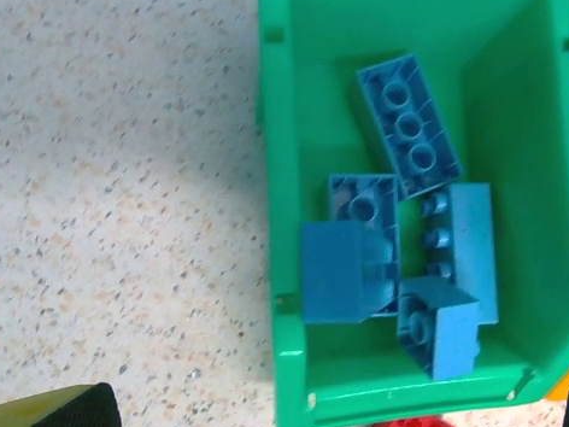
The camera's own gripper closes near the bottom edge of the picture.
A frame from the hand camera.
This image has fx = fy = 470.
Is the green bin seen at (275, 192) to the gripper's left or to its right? Left, that's it.
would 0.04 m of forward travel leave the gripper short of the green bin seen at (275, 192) Yes.
